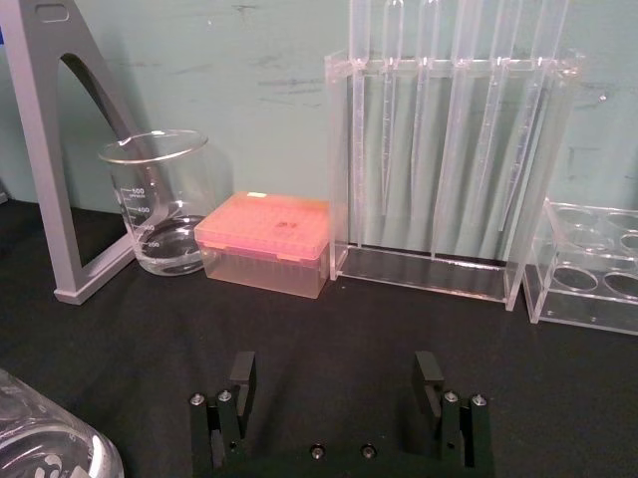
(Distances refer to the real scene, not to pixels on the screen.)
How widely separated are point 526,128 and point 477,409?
0.245 meters

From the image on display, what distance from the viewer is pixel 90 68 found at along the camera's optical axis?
32.8 centimetres

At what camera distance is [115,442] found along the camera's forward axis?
23.2 cm

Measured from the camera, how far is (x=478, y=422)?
0.419 ft

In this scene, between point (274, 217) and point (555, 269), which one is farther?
point (274, 217)

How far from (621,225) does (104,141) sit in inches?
20.10

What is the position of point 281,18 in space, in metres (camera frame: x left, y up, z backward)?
(0.029, 0.183, -0.322)

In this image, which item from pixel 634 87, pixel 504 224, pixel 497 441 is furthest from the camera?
pixel 504 224

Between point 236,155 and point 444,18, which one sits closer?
point 444,18

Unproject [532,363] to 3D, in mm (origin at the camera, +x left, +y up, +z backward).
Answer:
(-149, -86, -268)

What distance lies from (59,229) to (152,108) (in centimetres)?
15.9

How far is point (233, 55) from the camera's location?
1.150 feet

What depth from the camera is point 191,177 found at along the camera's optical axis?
342 mm

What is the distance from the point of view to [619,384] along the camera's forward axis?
251mm

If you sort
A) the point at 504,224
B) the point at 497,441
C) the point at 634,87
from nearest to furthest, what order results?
the point at 497,441
the point at 634,87
the point at 504,224

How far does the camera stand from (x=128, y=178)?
0.321 metres

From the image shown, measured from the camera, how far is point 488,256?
0.371 metres

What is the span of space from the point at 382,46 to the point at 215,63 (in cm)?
15.5

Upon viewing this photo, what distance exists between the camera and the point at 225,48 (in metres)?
0.350

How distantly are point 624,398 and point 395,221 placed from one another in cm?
21.5

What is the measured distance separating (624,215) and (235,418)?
0.338 meters

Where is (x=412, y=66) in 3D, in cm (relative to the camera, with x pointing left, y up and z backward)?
(-7.0, 12.6, -28.5)
